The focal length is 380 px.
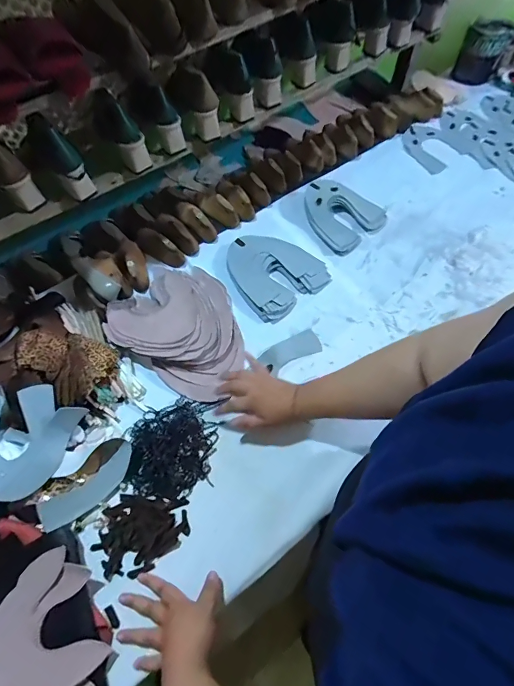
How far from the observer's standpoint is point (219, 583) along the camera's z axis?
543 millimetres

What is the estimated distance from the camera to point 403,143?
0.983 meters

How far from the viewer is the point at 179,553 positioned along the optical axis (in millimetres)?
570

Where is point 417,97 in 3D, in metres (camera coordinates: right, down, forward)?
(0.424, -0.650, 1.003)

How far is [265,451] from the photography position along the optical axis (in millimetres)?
644

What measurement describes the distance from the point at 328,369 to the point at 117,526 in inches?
17.21

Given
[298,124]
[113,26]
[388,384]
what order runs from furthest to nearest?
[298,124] > [113,26] > [388,384]

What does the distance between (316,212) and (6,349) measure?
2.224 feet

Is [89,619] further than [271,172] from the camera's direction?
No

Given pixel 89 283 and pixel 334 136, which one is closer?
pixel 89 283

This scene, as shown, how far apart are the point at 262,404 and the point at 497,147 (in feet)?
3.052

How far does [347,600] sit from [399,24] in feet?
4.074

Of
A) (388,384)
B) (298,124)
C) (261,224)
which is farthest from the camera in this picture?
(298,124)

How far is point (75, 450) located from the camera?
64.0 centimetres

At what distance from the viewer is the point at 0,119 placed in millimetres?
598

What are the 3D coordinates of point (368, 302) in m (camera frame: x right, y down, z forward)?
(0.230, -0.084, 0.782)

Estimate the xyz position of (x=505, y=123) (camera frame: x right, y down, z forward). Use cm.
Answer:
(66.7, -58.8, 101.7)

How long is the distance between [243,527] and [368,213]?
0.702 m

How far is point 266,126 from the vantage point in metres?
1.232

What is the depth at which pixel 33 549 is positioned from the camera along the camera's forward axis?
1.888 ft

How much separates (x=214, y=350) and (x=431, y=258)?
516mm

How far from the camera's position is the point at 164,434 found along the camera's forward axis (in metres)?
0.635

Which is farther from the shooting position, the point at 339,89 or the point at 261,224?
the point at 339,89
